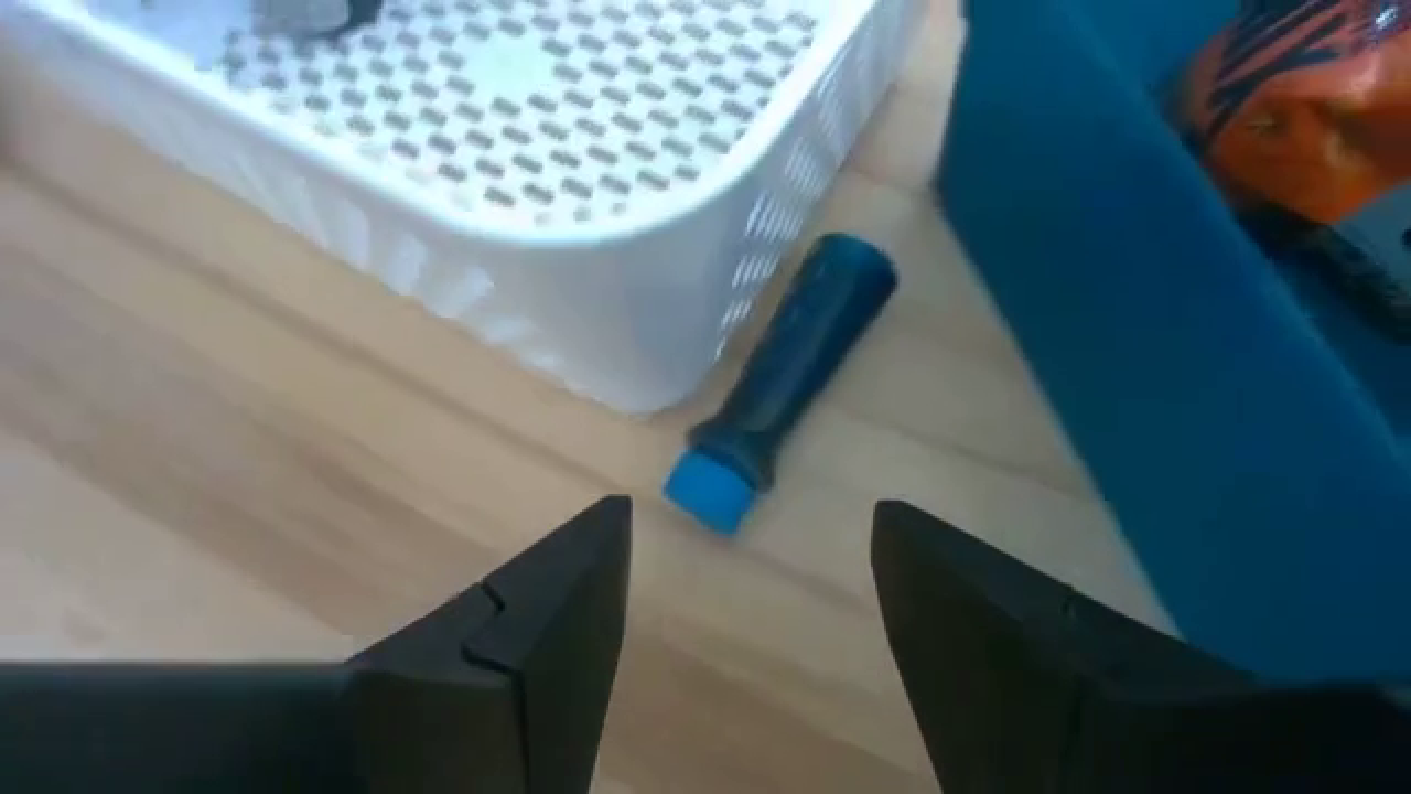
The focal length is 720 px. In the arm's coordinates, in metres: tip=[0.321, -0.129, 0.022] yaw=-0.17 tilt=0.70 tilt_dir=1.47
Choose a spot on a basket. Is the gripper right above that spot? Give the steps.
Basket: at (554, 177)
Where the gripper would land: (761, 552)
Offset right in the image ≈ -0.046 m
Offset up in the image ≈ 0.087 m
Image right, in the arm's axes = (cos(yaw), sin(yaw)) = (cos(-0.17), sin(-0.17)) = (0.986, -0.169)
Image up, in the arm's axes = (-sin(yaw), cos(yaw)) = (0.169, 0.986)
Move = offset right × image right + offset up × image up = -0.046 × (0.986, -0.169) + 0.087 × (0.169, 0.986) = (-0.031, 0.094) m
Goal = tip + move = (0.321, -0.129) + (-0.031, 0.094) = (0.290, -0.035) m
Length of the move = √((-0.031)² + 0.094²) = 0.099 m
Lined up (within 0.02 m)? 0.099 ≥ 0.02, so no
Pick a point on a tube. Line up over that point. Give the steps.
Tube: at (777, 384)
Where the gripper would land: (761, 552)
Offset right in the image ≈ 0.003 m
Offset up in the image ≈ 0.033 m
Image right, in the arm's axes = (cos(yaw), sin(yaw)) = (cos(-0.17), sin(-0.17)) = (0.986, -0.169)
Image up, in the arm's axes = (-sin(yaw), cos(yaw)) = (0.169, 0.986)
Move = offset right × image right + offset up × image up = 0.003 × (0.986, -0.169) + 0.033 × (0.169, 0.986) = (0.009, 0.032) m
Goal = tip + move = (0.321, -0.129) + (0.009, 0.032) = (0.330, -0.097) m
Length of the move = √(0.009² + 0.032²) = 0.033 m
Lined up to begin with (within 0.02 m)? 0.033 ≥ 0.02, so no
